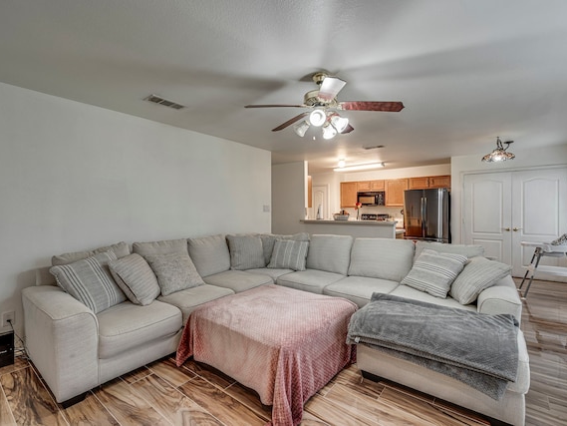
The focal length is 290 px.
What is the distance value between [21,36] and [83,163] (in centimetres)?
136

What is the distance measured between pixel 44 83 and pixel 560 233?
24.7ft

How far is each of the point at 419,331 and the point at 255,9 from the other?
7.23 ft

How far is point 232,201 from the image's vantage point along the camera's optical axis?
180 inches

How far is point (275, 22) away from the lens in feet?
5.41

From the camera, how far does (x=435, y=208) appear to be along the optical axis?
610 centimetres

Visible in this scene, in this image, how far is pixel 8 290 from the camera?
2.43m

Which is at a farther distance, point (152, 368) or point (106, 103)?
point (106, 103)

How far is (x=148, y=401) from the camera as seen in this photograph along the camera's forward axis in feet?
6.31

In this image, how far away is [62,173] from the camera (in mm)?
2736

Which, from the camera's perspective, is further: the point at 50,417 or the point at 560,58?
the point at 560,58

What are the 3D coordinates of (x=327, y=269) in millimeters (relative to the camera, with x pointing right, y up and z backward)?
(569, -743, -3757)

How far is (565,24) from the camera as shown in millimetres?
1690

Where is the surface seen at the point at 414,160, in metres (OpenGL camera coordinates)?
(2.80, 1.14, -6.23)

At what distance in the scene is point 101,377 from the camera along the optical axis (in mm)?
1987

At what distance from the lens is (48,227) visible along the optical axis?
2647 millimetres

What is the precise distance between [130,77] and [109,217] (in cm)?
155

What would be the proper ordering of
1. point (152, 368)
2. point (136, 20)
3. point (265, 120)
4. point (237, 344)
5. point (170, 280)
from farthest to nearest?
point (265, 120) > point (170, 280) > point (152, 368) > point (237, 344) > point (136, 20)

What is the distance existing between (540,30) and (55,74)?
3.39m

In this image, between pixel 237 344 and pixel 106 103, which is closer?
pixel 237 344

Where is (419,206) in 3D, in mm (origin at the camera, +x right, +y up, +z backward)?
(2987, 155, -6401)

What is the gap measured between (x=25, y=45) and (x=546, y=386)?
4357 mm

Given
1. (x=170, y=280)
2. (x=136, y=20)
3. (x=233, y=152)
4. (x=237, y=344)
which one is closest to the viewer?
(x=136, y=20)
